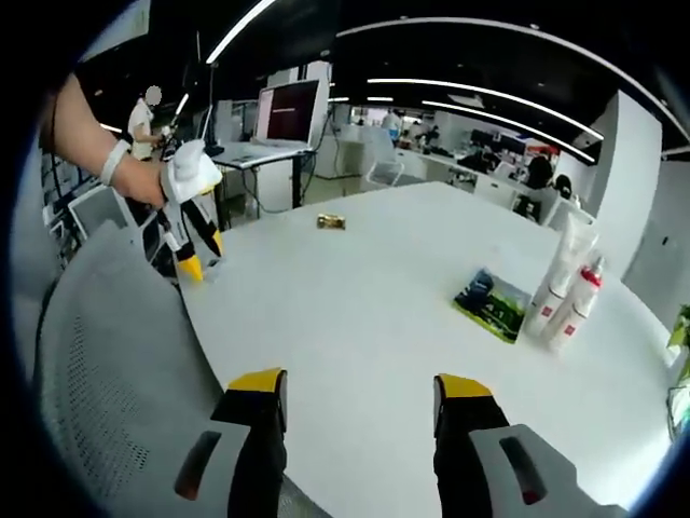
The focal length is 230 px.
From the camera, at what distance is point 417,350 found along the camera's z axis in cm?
24.5

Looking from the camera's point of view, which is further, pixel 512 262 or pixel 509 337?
pixel 512 262

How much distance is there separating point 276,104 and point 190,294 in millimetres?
711

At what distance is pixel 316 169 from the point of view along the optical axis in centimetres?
355.1

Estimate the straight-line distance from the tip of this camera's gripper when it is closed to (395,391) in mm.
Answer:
100

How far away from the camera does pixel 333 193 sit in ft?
9.598

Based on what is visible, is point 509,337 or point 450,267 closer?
point 509,337

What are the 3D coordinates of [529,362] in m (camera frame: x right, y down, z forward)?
(0.233, 0.125, 0.229)

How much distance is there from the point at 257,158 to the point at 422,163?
2280mm

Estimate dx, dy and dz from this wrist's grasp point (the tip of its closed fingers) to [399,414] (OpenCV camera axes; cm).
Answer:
(2.6, 7.9, 5.2)

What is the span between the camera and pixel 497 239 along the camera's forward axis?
21.63 inches

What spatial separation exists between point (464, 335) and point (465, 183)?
4.199 metres

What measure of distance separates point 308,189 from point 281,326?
310.7 cm

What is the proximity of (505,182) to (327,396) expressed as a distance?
2.560 meters

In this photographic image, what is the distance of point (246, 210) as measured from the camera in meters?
1.800

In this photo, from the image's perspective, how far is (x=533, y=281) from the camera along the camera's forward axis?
396 mm

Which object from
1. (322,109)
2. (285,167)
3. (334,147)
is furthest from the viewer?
(334,147)

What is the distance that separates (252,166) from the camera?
0.495m

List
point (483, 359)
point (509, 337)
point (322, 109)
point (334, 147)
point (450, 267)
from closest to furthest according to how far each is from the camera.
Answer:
point (483, 359) < point (509, 337) < point (450, 267) < point (322, 109) < point (334, 147)

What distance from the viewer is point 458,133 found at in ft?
14.597

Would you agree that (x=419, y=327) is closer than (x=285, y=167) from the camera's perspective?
Yes

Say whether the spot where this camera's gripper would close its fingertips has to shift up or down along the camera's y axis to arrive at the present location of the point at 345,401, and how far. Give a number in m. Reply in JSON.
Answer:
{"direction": "down", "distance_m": 0.067}

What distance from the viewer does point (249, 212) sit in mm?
1793

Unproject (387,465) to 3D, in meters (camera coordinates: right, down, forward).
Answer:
(0.023, 0.163, 0.138)

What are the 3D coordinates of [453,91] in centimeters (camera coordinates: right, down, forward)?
(224.7, -430.4, 385.9)

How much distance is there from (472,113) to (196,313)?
633.2 centimetres

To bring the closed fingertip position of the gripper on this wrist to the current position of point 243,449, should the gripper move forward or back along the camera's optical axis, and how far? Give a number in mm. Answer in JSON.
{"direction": "back", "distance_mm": 82}
